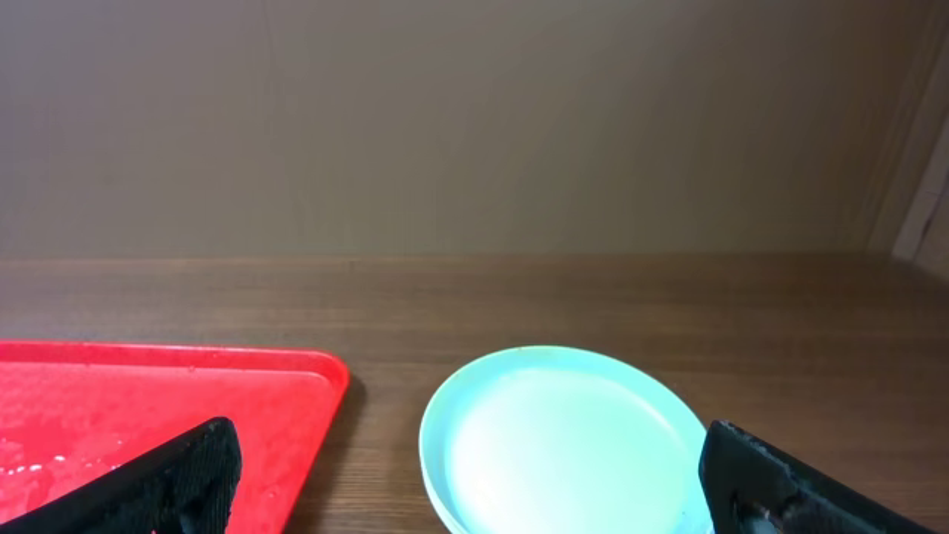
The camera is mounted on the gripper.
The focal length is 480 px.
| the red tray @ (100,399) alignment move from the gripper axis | Left by 29.4 centimetres, then down by 18.2 centimetres |
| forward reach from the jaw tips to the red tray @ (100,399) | 22.4 centimetres |
